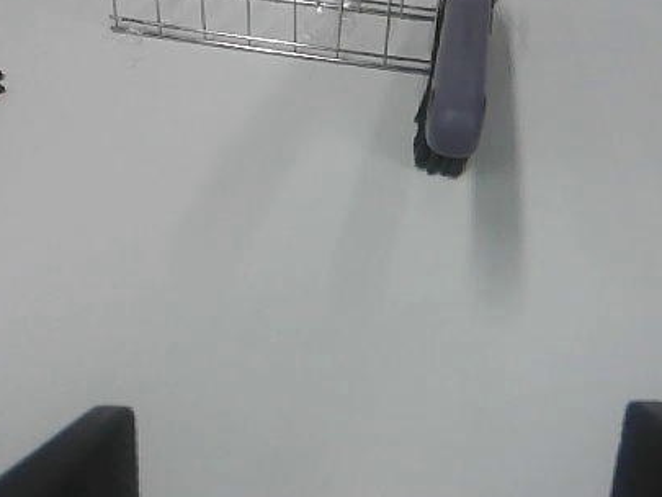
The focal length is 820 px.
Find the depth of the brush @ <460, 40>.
0.456 meters

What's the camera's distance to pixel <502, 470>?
0.408 meters

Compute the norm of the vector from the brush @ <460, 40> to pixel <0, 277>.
0.299 meters

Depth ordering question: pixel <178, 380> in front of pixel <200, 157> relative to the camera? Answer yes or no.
yes

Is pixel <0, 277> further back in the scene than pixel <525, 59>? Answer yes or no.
no

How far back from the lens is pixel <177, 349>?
0.458 meters

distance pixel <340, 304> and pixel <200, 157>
0.164 meters

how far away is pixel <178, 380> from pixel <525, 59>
0.405 meters

